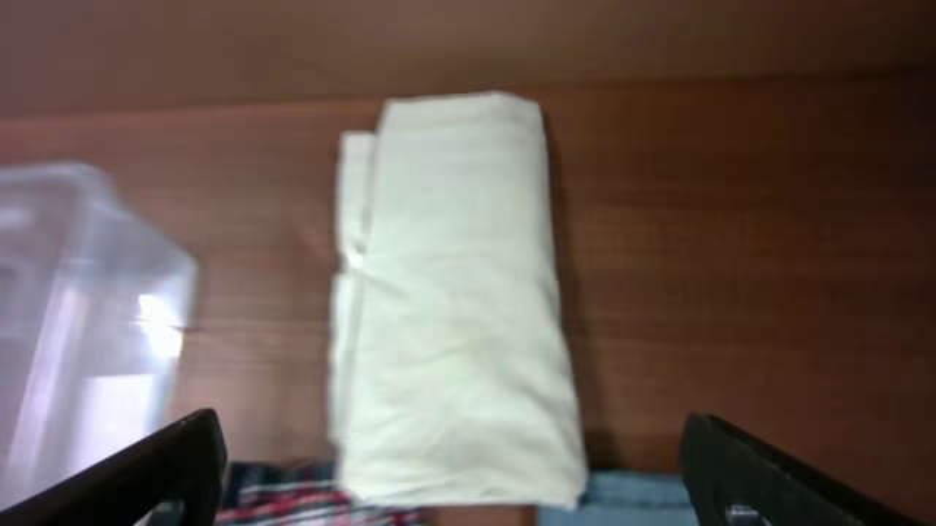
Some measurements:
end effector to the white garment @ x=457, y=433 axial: 17.3 cm
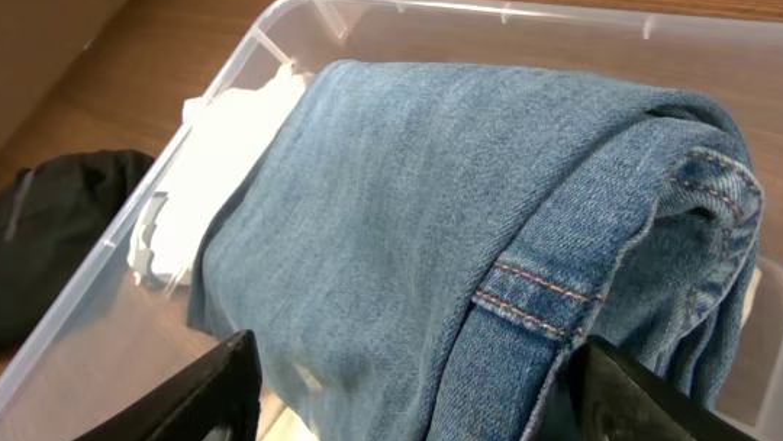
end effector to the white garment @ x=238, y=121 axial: 16.0 cm
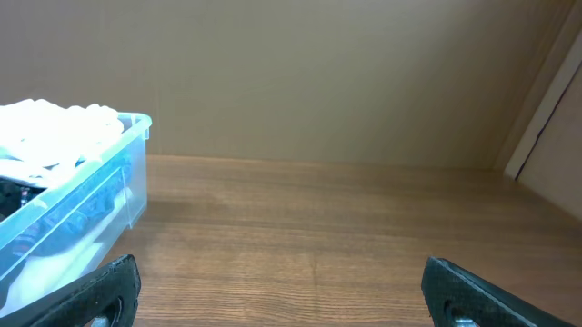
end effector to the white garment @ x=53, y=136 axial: 22.8 cm
